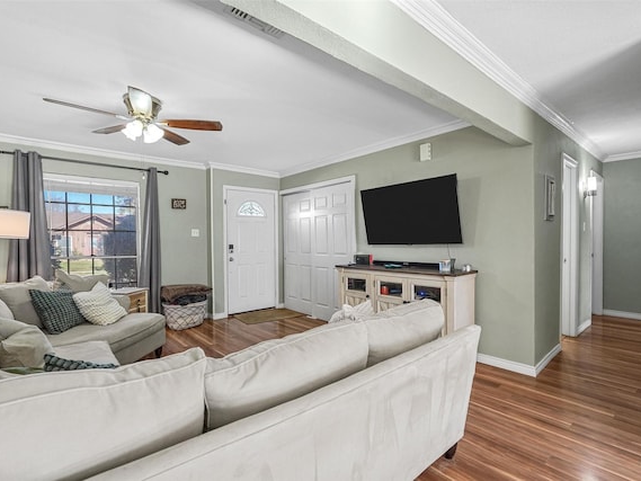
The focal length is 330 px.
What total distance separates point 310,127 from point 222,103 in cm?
101

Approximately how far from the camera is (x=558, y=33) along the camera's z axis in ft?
6.41

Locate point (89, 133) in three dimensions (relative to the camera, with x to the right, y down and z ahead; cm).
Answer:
(-256, -118, 360)

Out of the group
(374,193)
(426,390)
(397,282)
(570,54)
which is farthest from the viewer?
(374,193)

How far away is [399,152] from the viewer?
393 cm

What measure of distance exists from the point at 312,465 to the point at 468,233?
2882 millimetres

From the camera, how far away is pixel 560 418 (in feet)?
7.41

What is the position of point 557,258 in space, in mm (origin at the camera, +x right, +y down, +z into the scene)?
(2403, 183, 3414)

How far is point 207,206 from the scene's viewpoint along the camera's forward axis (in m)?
5.12

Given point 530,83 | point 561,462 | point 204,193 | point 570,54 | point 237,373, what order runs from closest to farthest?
point 237,373
point 561,462
point 570,54
point 530,83
point 204,193

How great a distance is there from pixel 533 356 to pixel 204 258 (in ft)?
14.3

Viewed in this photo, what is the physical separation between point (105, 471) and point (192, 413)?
0.21 meters

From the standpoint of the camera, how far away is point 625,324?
448 centimetres

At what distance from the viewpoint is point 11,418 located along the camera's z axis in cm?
65

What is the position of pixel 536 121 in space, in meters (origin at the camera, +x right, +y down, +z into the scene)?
(1.91, -1.06, 2.97)

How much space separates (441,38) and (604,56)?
124 cm

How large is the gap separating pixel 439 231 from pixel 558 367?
5.37ft

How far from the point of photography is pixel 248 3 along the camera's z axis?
1.17m

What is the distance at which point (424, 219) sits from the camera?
360cm

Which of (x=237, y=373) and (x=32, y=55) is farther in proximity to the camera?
(x=32, y=55)

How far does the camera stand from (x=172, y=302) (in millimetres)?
4410

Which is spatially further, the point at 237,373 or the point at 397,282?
the point at 397,282

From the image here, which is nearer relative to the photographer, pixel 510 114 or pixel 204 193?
pixel 510 114
